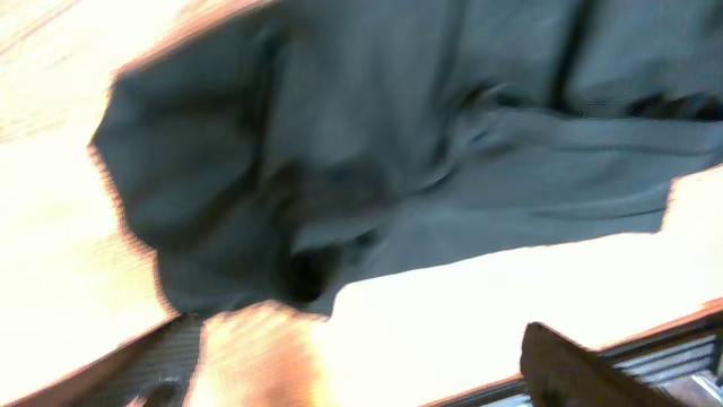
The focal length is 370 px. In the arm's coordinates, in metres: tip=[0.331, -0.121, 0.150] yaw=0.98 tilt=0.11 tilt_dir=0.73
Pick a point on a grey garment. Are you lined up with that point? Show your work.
Grey garment: at (363, 139)
Where the gripper would land: (335, 145)
Gap right in the picture ~ 0.017 m
Gap up in the picture ~ 0.003 m
Picture right, in the arm's axes = (cos(yaw), sin(yaw)) = (cos(0.98), sin(0.98)) = (0.557, 0.830)
Picture up, in the arm's axes = (-sin(yaw), cos(yaw)) = (-0.830, 0.557)
Move = gap right * picture right + gap up * picture up = 0.017 * (0.557, 0.830) + 0.003 * (-0.830, 0.557) = (0.007, 0.016) m
Target = tip + move = (0.331, -0.121) + (0.007, 0.016) = (0.338, -0.105) m
Length of the move = sqrt(0.007**2 + 0.016**2) = 0.017 m
Lined up (within 0.02 m)? 0.017 < 0.02, so yes
